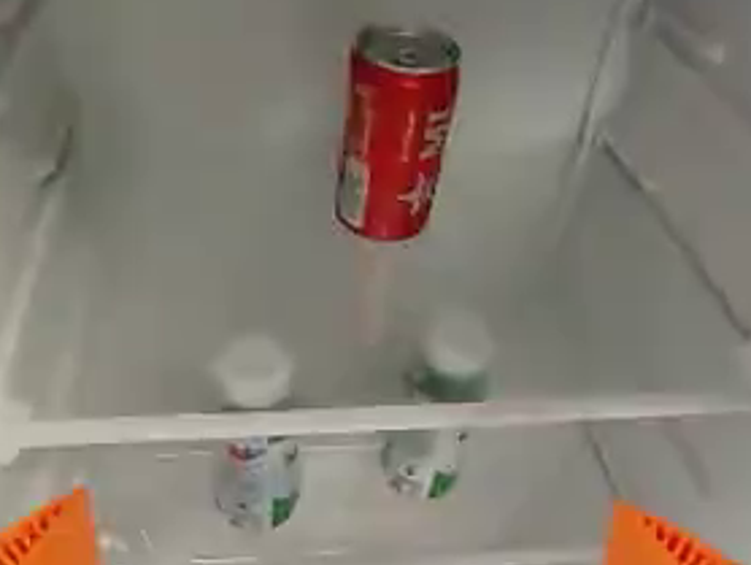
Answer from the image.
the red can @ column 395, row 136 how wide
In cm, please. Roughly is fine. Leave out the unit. 5
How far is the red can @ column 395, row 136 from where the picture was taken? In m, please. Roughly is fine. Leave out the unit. 0.34
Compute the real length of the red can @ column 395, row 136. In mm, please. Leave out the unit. 112
